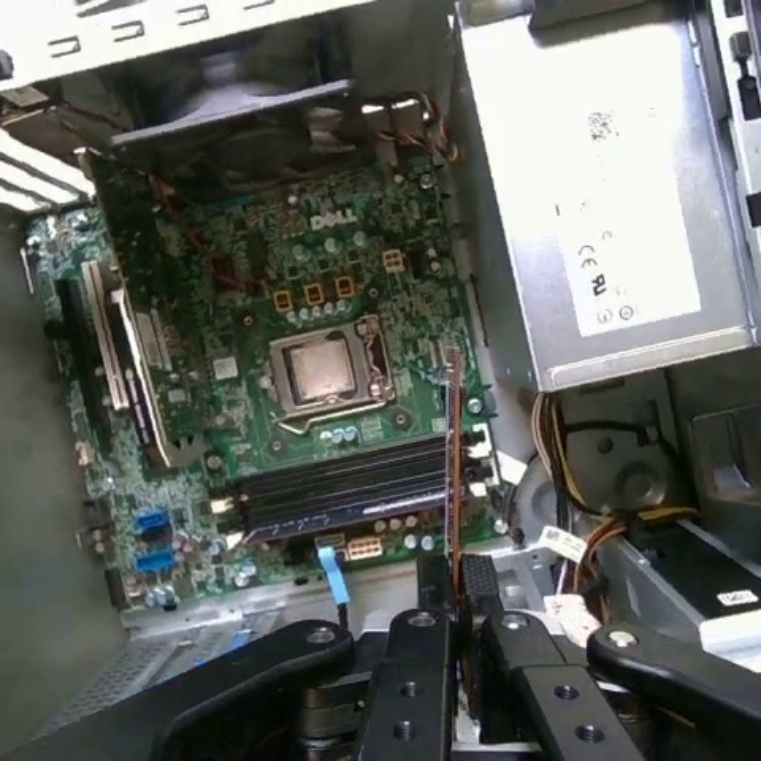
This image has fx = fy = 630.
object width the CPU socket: 7 cm
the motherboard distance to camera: 37 cm
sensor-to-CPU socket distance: 36 cm
